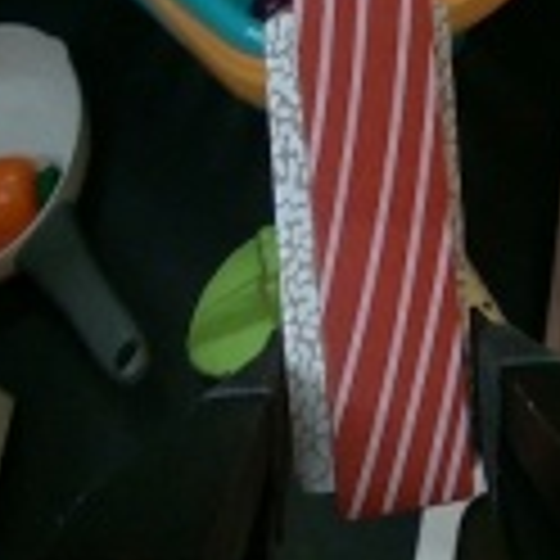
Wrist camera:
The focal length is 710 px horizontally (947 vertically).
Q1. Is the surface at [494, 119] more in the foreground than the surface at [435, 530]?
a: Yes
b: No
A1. b

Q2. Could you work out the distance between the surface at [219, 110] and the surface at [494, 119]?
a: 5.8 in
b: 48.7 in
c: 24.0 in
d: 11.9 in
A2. a

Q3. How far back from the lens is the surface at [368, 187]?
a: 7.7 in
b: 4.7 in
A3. b

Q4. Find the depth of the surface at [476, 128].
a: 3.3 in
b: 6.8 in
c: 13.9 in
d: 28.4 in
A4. c

